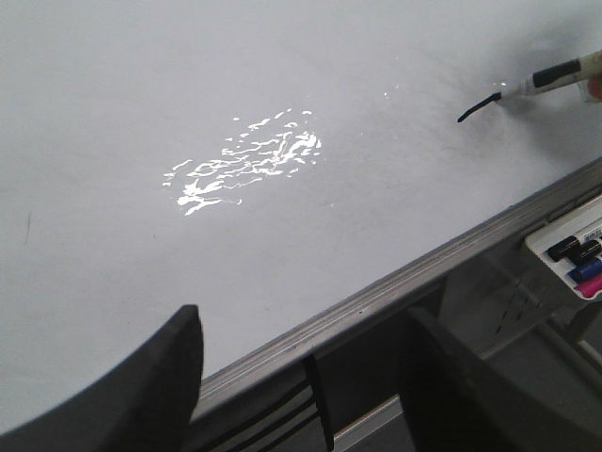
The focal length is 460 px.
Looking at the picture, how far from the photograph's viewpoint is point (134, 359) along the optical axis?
0.084 meters

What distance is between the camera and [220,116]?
0.273 m

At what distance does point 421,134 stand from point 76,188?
217mm

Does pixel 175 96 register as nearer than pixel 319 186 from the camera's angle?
Yes

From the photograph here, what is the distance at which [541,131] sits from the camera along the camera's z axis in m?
0.348

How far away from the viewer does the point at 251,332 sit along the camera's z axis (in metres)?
0.287

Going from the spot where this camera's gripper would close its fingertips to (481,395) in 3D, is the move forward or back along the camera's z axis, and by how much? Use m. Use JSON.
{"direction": "back", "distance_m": 0.040}

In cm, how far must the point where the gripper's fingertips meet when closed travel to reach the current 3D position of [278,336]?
18.4

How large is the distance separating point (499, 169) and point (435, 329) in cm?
27.1

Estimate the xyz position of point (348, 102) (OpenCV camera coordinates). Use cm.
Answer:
(3.0, -6.7, 29.8)

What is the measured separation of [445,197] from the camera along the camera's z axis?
0.326 meters

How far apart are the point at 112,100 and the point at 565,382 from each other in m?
1.159

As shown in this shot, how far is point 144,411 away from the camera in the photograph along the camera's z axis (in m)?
0.074

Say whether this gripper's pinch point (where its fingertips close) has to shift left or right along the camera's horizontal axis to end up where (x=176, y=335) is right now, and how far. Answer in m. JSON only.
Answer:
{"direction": "left", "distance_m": 0.025}

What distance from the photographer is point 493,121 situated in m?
0.334

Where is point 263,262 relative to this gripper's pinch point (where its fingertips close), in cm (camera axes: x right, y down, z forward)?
(-2.3, 0.1, 17.1)

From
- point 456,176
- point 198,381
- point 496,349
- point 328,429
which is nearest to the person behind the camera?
point 198,381

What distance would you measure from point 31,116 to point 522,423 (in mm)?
256

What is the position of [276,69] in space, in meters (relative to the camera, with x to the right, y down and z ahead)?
(-0.016, -0.084, 0.282)

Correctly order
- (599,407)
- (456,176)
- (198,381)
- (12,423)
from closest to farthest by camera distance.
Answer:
(198,381) → (12,423) → (456,176) → (599,407)

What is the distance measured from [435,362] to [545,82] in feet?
0.941

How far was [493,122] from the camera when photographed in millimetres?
334

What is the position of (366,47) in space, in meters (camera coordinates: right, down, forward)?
(0.042, -0.103, 0.299)

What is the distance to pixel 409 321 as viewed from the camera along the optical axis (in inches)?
4.11

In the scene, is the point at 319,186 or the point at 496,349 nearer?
the point at 319,186

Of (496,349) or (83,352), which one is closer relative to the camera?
(83,352)

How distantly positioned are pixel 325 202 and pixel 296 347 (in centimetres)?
9.4
